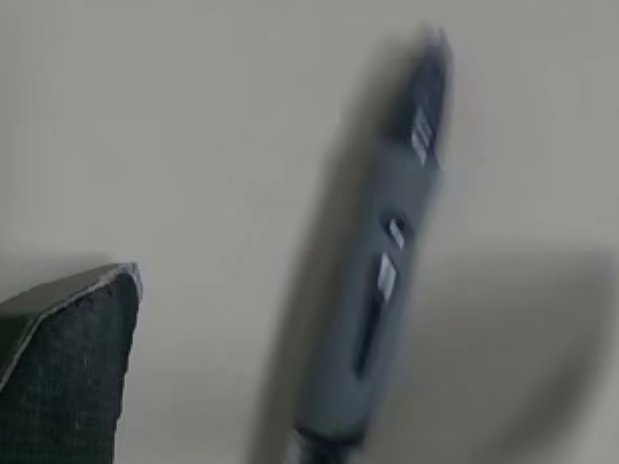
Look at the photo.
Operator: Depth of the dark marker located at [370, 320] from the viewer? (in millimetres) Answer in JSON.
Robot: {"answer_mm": 104}
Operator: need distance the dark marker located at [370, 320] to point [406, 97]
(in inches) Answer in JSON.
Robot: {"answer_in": 1.2}
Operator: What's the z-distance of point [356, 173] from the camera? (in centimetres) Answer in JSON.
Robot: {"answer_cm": 10.7}
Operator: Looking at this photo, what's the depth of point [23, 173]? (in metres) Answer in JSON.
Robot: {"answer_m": 0.103}
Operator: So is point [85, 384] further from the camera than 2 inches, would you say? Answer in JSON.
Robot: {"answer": true}
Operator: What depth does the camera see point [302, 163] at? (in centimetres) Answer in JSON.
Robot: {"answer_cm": 10.7}
